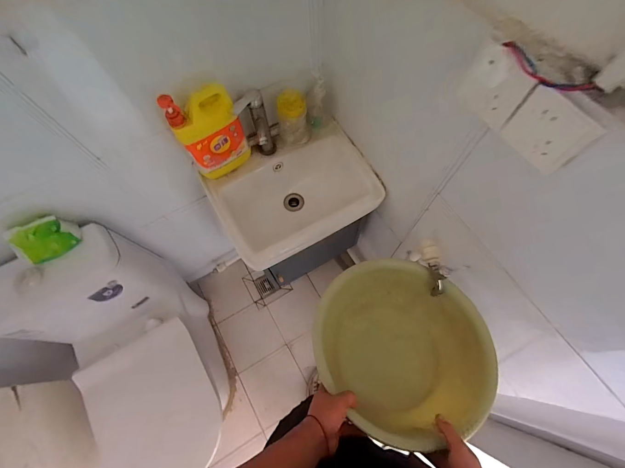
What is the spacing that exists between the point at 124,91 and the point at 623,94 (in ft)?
3.84

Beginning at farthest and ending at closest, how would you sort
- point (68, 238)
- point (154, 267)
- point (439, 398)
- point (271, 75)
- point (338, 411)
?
point (154, 267) → point (271, 75) → point (68, 238) → point (439, 398) → point (338, 411)

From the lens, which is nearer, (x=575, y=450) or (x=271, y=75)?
(x=575, y=450)

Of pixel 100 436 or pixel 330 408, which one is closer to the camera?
pixel 330 408

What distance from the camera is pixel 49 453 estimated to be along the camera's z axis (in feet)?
2.61

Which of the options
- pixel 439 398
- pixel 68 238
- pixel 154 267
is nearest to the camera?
pixel 439 398

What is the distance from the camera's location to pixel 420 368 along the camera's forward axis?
2.292 ft

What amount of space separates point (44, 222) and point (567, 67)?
100.5 centimetres

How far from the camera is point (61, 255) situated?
28.69 inches

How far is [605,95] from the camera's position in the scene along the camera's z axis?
0.30 metres

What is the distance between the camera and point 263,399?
1.27m

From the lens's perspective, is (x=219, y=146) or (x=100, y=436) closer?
(x=219, y=146)

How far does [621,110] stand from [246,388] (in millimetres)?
1426

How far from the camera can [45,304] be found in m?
0.77

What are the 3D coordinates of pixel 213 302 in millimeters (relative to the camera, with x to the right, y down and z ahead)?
(-485, 337, 1416)

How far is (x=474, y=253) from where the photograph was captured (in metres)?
0.59

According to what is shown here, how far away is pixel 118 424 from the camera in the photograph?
37.36 inches

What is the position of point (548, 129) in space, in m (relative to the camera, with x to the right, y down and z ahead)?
(0.285, -0.126, 0.348)

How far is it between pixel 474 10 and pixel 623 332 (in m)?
0.50

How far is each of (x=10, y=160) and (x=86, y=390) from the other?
70.1 centimetres

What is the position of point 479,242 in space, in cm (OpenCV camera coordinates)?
(33.1, 1.8, 57.5)

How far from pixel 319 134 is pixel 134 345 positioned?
3.056 feet

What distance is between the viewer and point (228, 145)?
28.34 inches
